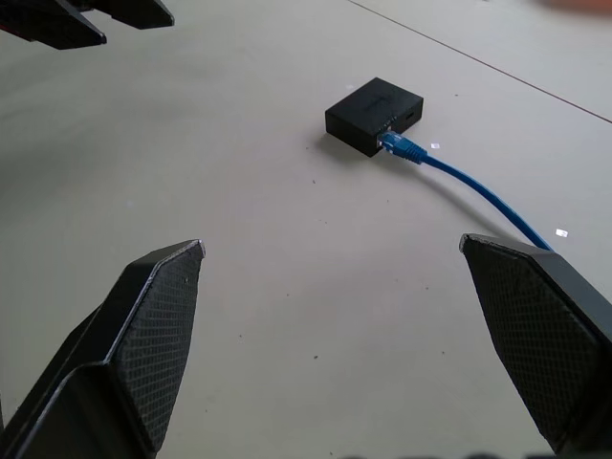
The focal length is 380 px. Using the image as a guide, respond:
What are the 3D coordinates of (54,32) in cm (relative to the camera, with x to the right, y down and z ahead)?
(-14.4, -11.4, 21.7)

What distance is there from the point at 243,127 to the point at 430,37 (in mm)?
191

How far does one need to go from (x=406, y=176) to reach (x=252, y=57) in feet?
0.69

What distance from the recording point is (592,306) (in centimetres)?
6.2

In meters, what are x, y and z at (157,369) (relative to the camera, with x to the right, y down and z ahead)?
(-0.026, 0.026, 0.068)

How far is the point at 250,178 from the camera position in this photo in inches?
10.16

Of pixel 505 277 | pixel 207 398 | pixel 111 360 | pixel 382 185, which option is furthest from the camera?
pixel 382 185

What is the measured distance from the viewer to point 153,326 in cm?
6.9

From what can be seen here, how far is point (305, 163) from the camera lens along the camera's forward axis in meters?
0.26

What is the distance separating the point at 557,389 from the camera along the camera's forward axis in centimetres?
6.6

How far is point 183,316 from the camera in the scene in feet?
0.27

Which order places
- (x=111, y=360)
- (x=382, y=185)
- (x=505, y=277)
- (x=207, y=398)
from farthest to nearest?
(x=382, y=185) → (x=207, y=398) → (x=505, y=277) → (x=111, y=360)

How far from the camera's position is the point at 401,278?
19.1 cm

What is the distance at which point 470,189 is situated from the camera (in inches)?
8.75

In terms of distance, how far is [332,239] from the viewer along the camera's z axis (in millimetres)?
216

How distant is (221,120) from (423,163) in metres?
0.16

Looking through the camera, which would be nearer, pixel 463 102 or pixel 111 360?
pixel 111 360

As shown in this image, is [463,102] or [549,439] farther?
[463,102]

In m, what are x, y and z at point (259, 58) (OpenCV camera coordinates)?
(-0.040, -0.160, 0.354)

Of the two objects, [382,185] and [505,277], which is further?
[382,185]

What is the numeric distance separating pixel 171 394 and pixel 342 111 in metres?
0.23

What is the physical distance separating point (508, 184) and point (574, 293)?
17.7 centimetres

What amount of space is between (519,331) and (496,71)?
0.28m
